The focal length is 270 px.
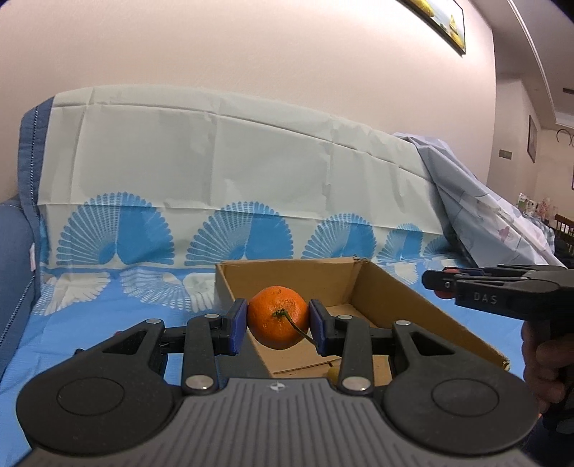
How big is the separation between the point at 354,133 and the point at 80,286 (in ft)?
2.713

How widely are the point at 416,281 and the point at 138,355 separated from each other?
828 millimetres

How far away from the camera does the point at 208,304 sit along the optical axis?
1.603ft

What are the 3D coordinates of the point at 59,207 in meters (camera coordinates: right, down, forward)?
(-0.455, -0.069, 0.409)

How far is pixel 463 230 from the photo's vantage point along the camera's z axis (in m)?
0.953

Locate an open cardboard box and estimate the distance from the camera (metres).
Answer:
(430, 315), 0.356 metres

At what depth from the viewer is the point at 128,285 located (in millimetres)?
496

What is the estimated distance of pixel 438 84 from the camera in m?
1.036

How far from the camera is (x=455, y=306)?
0.617 meters

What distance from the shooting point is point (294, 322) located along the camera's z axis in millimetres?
132

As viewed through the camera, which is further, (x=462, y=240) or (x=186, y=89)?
(x=462, y=240)

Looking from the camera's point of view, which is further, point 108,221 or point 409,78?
point 409,78

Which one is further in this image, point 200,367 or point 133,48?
point 133,48

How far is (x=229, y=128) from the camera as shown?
575 mm

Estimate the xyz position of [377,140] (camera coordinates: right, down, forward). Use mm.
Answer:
(319, -329, 791)

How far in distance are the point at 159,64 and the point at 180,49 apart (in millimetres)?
77

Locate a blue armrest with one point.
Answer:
(11, 258)

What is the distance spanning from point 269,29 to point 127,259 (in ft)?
2.561

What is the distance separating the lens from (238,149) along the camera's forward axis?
592mm

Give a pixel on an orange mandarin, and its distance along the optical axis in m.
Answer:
(278,315), 0.133 m
